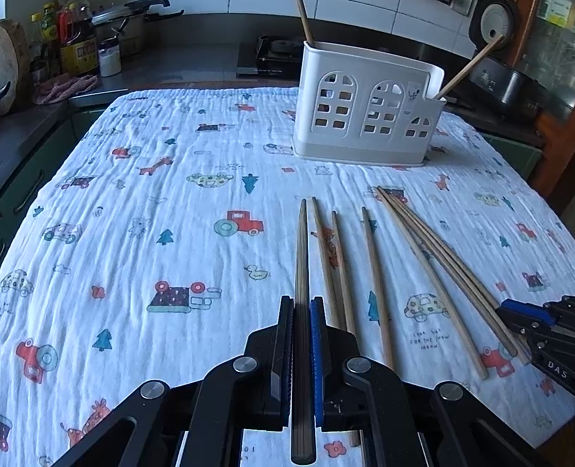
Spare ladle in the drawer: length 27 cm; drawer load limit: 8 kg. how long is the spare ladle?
The spare ladle is 27 cm long.
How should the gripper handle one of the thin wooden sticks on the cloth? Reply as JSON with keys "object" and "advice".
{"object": "thin wooden stick", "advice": "grip it gently near the middle with the jaws across its width, and avoid bending it"}
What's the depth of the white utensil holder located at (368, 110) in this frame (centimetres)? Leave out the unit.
33.0
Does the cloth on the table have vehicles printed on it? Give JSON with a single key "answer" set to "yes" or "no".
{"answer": "yes"}
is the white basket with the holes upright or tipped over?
Upright
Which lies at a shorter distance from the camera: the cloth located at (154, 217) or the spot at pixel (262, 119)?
cloth located at (154, 217)
